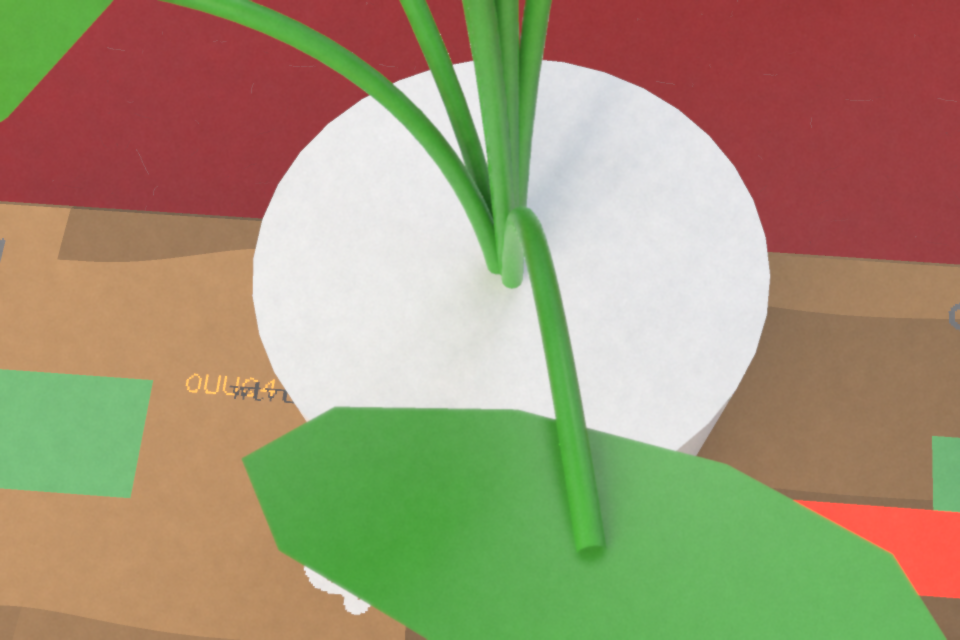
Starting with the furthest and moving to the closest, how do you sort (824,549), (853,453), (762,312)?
(853,453)
(762,312)
(824,549)

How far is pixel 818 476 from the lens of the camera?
0.45 m

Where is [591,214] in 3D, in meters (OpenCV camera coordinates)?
(0.021, -0.020, 0.385)

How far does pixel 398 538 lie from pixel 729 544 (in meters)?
0.04

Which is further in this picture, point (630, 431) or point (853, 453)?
point (853, 453)

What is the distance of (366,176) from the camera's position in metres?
0.39

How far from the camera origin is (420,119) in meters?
0.34

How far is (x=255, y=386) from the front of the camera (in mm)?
467

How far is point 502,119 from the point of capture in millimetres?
329

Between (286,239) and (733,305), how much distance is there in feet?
0.28

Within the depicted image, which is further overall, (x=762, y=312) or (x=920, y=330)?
(x=920, y=330)

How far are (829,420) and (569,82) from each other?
109 millimetres

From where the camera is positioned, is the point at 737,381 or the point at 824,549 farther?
the point at 737,381

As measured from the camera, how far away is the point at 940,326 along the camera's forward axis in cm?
47.0

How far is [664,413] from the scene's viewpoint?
0.36m

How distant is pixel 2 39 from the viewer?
0.33 metres

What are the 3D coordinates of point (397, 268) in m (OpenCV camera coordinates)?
(-0.015, -0.010, 0.380)

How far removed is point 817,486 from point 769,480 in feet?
0.04

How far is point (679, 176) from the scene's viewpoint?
0.39 m

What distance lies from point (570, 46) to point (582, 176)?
3.855 feet

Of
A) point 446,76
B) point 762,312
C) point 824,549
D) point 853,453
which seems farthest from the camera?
point 853,453

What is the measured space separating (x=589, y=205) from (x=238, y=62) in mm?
1194

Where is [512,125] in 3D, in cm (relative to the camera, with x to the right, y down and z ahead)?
(0.5, -3.2, 33.4)
